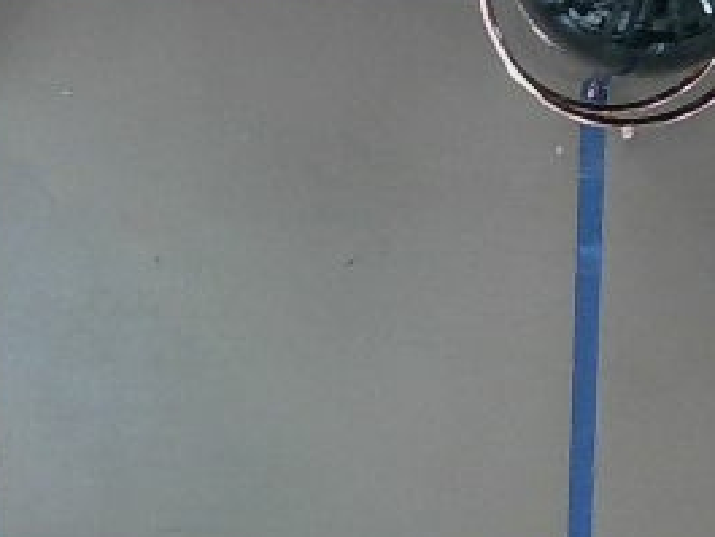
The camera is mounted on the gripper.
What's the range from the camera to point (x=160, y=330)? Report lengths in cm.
50.4

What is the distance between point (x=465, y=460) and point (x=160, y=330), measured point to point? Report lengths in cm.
13.1

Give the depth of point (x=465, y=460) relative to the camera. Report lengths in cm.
49.9

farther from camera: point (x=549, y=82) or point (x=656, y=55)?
point (x=549, y=82)

